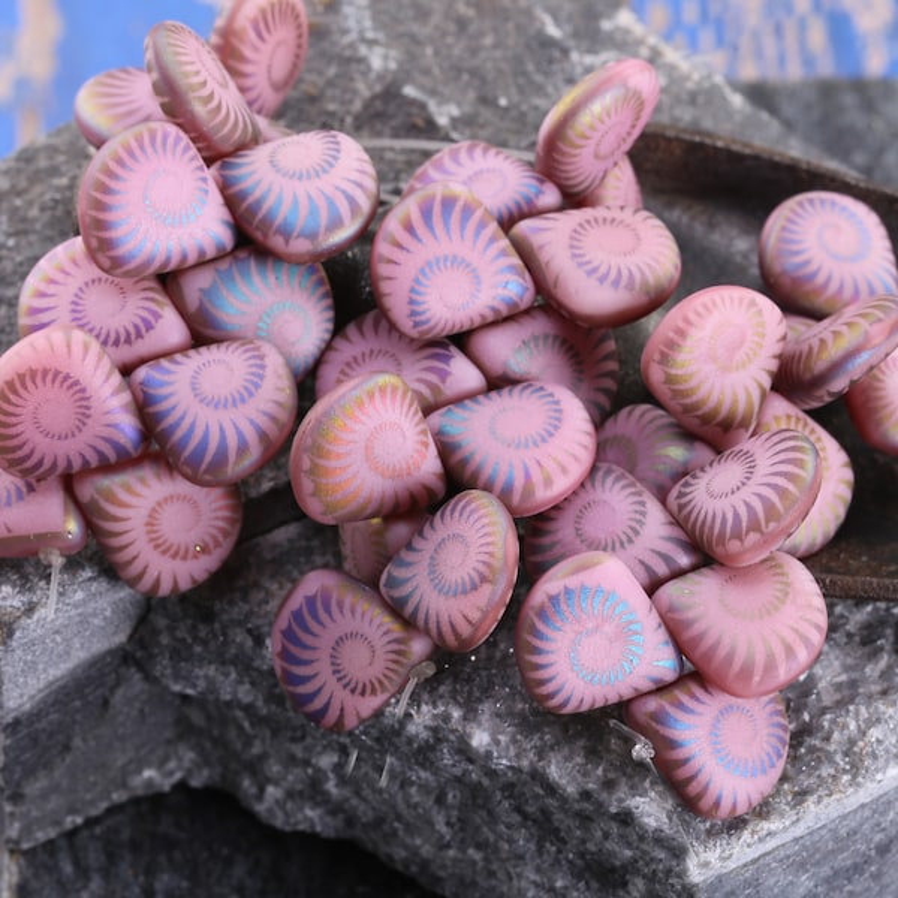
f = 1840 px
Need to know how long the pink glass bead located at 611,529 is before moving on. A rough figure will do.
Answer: Estimated 2 cm.
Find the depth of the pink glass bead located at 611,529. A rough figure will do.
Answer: 19 cm from the camera.
